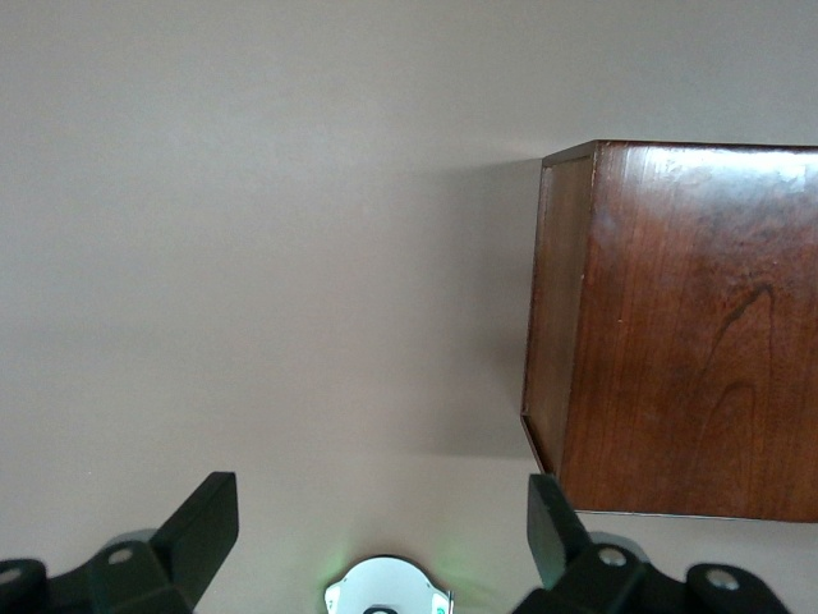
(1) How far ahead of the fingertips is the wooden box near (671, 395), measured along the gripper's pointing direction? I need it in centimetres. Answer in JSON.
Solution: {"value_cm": 28.1}
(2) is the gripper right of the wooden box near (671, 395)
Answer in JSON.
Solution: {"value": false}
